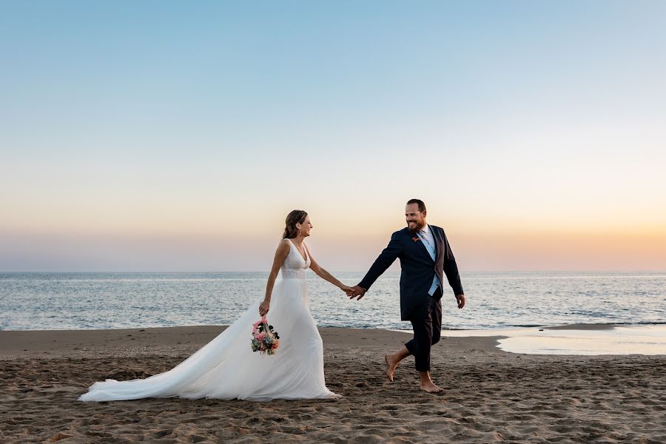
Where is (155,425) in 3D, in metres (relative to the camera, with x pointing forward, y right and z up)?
(4.95, -1.58, -1.81)

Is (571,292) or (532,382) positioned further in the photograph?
(571,292)

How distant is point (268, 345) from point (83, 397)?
7.07 feet

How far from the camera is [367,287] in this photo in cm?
679

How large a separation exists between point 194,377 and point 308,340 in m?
1.36

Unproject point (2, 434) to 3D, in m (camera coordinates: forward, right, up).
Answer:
(4.69, -2.78, -1.79)

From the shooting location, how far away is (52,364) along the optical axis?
919 centimetres

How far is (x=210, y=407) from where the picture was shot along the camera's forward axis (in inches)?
227

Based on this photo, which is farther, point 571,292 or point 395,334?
point 571,292

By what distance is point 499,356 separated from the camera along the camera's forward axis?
35.9 ft

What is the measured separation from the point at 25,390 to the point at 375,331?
37.4 ft

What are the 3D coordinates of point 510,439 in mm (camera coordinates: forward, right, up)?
(4387, 1397, -1712)

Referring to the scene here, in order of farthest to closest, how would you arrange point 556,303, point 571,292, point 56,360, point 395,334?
point 571,292, point 556,303, point 395,334, point 56,360

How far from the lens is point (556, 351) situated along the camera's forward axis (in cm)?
1215

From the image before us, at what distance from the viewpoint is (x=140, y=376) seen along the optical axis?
26.0 ft

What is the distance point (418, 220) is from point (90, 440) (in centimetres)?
410

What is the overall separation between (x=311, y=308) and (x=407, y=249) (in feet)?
75.5

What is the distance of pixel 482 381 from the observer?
7.37 meters

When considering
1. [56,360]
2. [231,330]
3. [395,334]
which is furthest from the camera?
[395,334]

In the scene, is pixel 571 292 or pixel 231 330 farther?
pixel 571 292

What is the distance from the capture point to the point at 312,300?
3769cm

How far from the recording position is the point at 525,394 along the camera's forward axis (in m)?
6.31

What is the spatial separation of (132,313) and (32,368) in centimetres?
2058
